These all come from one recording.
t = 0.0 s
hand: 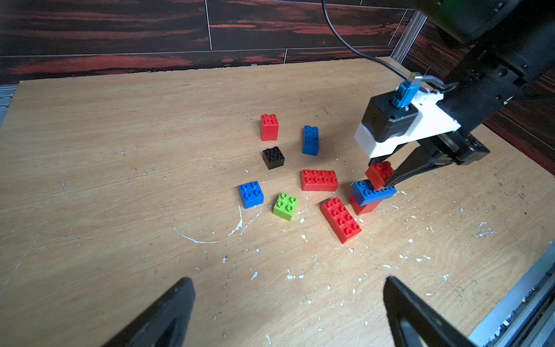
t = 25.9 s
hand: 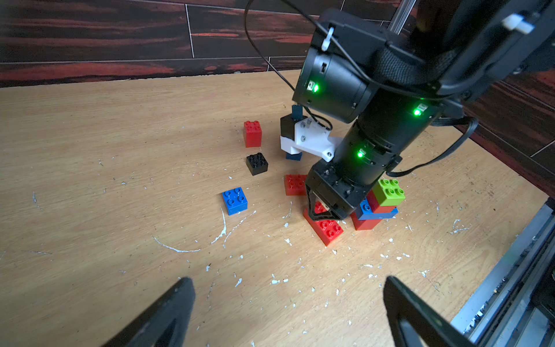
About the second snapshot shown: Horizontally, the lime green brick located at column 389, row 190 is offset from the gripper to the right.
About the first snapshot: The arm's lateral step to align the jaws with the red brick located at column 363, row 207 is 5 in right.
